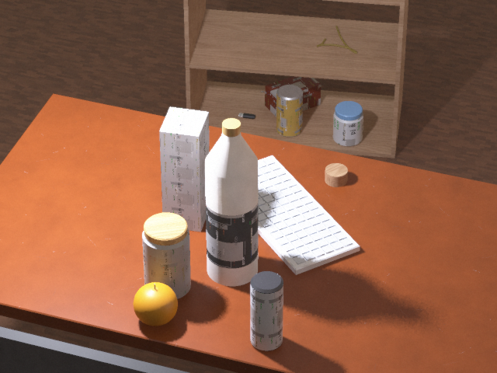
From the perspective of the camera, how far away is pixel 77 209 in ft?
10.658

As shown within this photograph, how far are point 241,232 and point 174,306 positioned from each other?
16.7 centimetres

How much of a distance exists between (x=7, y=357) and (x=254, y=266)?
545 mm

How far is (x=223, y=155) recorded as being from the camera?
9.637 feet

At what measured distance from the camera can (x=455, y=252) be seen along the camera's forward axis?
315.5cm

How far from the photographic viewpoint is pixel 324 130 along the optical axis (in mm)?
4612

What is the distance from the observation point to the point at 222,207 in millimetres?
2982

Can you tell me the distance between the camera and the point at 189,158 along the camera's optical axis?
10.177 feet

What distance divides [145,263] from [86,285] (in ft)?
0.423

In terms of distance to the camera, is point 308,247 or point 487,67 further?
point 487,67

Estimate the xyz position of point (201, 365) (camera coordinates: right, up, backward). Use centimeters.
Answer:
(-10.3, -39.1, -395.3)

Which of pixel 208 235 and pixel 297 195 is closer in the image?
pixel 208 235

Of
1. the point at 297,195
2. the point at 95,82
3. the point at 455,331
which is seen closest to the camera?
the point at 455,331

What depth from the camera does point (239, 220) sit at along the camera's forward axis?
2.997 m

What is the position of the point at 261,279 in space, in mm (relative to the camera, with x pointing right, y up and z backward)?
(21, -148, -2895)

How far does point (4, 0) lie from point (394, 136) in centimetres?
128.6

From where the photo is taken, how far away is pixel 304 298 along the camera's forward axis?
3.061 metres
